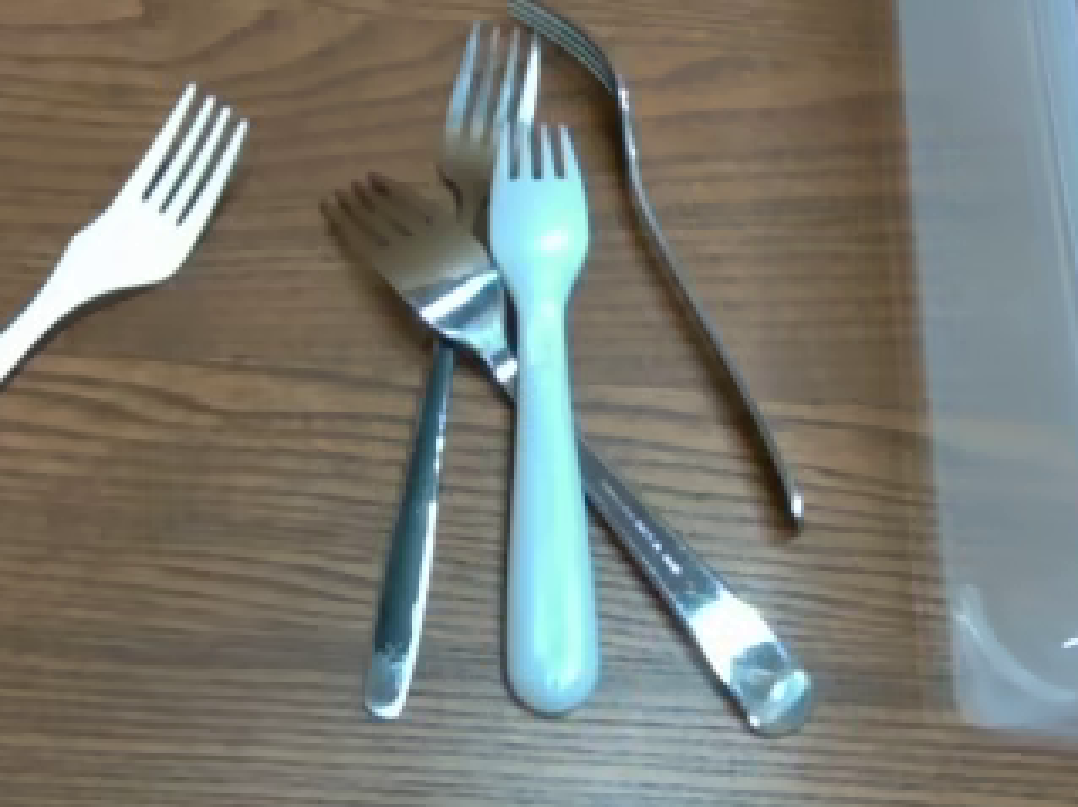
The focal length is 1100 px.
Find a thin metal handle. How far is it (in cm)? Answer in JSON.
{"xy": [403, 602], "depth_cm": 26.8}
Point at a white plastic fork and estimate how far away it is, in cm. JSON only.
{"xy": [539, 194], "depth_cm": 28.6}
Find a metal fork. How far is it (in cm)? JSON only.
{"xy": [528, 11], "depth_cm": 33.4}
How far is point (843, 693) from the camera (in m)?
0.272
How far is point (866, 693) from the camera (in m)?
0.273
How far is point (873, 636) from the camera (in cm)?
27.8
